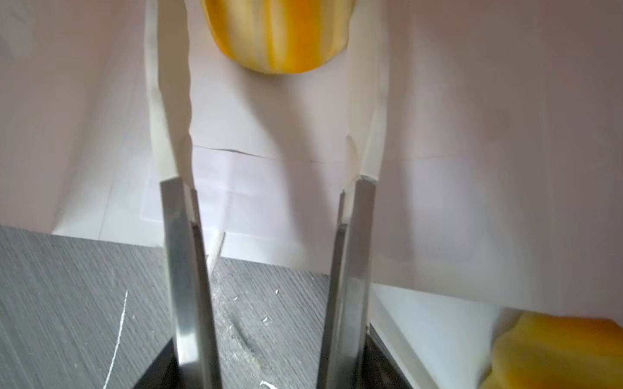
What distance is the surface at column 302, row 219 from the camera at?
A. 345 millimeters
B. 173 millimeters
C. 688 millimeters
B.

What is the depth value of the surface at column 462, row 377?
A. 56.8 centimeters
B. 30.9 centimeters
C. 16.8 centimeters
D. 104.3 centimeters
C.

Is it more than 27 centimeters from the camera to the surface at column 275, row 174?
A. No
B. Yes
A.

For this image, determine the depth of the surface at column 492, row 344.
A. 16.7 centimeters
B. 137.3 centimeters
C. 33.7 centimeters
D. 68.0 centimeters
A.

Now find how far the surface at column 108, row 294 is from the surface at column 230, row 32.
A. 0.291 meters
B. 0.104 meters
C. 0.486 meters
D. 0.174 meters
D.

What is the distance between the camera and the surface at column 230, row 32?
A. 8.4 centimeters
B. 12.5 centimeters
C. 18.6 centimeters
B.

